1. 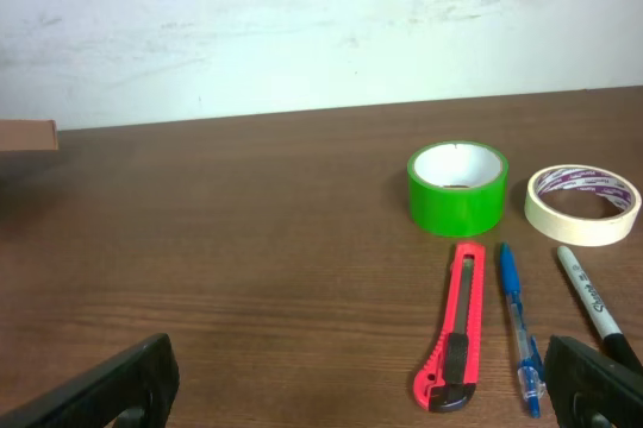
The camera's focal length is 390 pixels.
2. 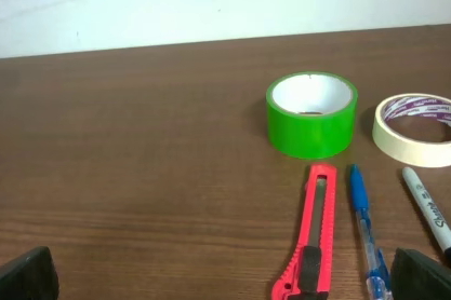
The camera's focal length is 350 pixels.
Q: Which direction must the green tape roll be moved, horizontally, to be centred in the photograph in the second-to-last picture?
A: Left
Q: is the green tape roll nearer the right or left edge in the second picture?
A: Right
